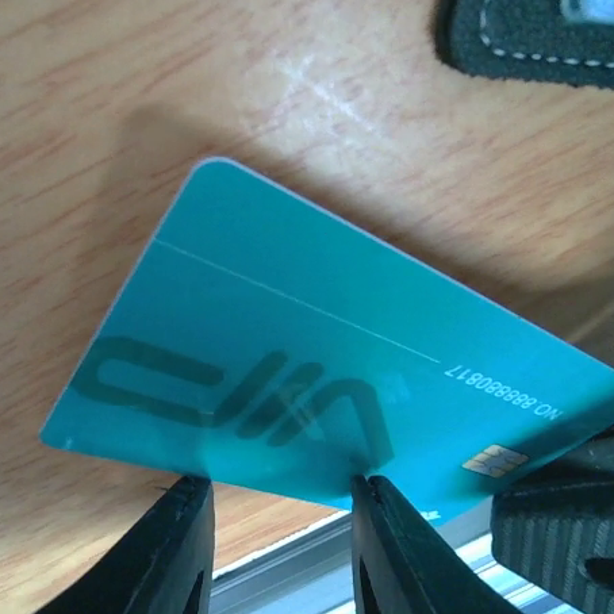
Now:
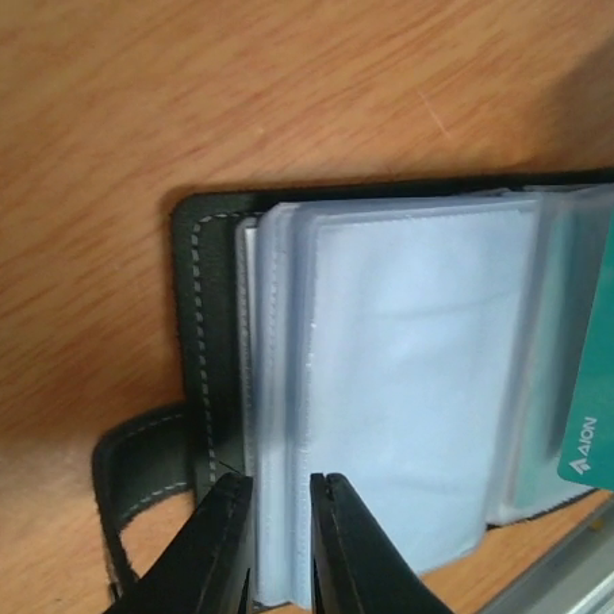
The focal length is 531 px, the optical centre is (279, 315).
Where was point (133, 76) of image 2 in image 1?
out of view
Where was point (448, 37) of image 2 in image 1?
out of view
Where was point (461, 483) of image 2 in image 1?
out of view
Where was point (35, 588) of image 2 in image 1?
out of view
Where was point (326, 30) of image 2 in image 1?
out of view
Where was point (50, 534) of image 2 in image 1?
out of view
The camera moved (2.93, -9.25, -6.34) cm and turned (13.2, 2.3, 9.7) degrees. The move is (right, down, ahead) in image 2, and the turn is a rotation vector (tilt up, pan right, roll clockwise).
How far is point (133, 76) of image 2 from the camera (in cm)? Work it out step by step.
Same point in image 1: out of view, so can't triangulate
Estimated depth ≈ 8.4 cm
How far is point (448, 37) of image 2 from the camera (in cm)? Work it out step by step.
Same point in image 1: out of view, so can't triangulate
Estimated depth ≈ 10.3 cm
